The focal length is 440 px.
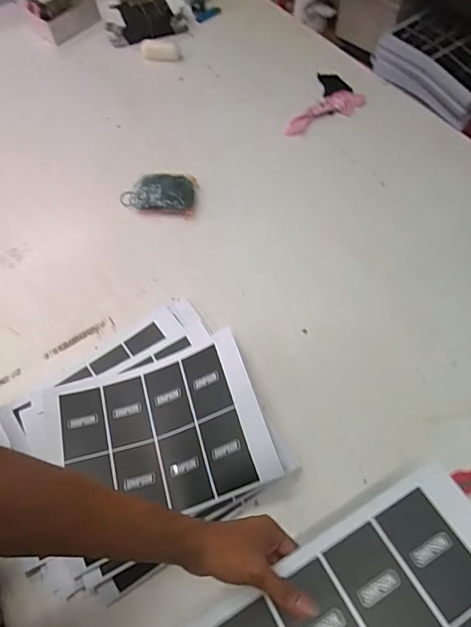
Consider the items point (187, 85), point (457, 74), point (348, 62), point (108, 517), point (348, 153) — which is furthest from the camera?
point (457, 74)

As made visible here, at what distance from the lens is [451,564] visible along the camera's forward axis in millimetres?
510

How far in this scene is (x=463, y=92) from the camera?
5.359ft

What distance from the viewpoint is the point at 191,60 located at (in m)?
1.171

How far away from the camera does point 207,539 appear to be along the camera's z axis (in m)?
0.410

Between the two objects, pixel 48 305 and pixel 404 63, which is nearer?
pixel 48 305

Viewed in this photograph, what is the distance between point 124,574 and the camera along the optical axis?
59.5 cm

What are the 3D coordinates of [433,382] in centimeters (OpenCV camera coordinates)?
(34.1, 11.9, 75.0)

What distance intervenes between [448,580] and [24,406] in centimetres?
64.2

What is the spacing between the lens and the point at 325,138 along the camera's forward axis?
101.8cm

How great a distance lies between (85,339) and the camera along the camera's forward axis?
77.8cm

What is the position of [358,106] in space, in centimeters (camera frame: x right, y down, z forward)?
(29.7, -50.0, 105.1)

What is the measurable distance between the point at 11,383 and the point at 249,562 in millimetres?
528

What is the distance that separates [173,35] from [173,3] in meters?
0.074

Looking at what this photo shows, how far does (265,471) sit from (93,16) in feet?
4.141

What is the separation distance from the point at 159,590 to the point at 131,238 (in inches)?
24.18

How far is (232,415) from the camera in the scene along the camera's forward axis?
0.653 meters

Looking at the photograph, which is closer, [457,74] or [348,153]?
[348,153]

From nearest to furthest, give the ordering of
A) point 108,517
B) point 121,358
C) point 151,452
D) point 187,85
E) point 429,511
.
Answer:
1. point 108,517
2. point 429,511
3. point 151,452
4. point 121,358
5. point 187,85

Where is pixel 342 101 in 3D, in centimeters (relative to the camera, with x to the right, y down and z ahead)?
(26.0, -51.4, 105.6)

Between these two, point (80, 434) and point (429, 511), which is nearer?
point (429, 511)

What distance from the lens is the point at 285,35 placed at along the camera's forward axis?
1.223 m

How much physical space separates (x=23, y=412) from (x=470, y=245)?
2.832 feet
